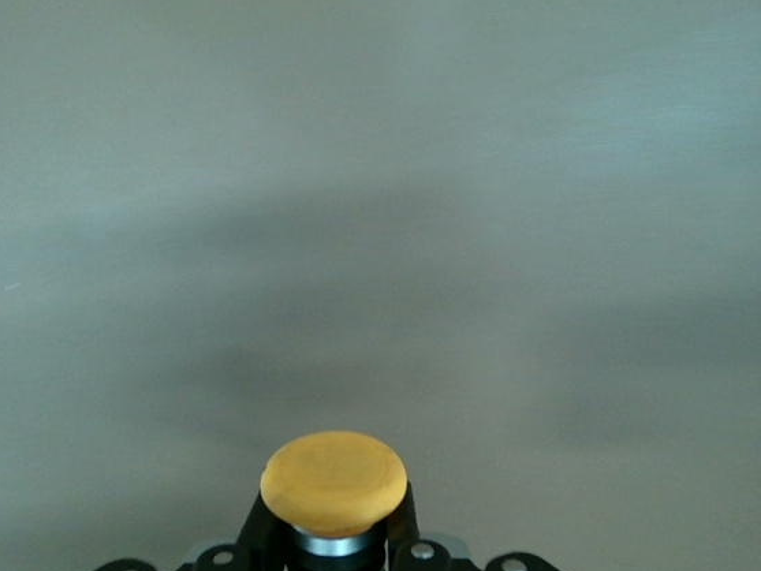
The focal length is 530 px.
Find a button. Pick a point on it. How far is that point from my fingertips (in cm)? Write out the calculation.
Where the fingertips would meet: pixel (335, 510), depth ~ 16.4 cm
Button: pixel (332, 482), depth ~ 13.7 cm
Ahead = object depth - fingertip depth = 13.7 - 16.4 = -2.7 cm
Right of the fingertips ~ 0.1 cm
Down from the fingertips ~ -1.7 cm
Total distance = sqrt(ahead**2 + right**2 + down**2) = sqrt((-2.7)**2 + 0.1**2 + (-1.7)**2) = 3.2 cm
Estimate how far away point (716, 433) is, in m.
0.296
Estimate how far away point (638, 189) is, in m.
0.268
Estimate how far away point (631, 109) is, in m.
0.259
